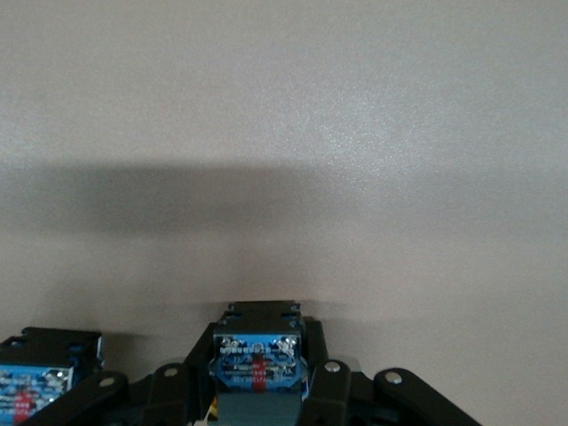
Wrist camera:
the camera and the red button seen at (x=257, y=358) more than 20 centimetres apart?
No

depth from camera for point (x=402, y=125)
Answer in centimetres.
14.3

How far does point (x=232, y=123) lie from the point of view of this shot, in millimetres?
140

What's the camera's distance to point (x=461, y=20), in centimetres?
13.9

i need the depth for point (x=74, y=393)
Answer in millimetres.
103

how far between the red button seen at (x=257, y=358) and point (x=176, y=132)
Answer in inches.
3.7

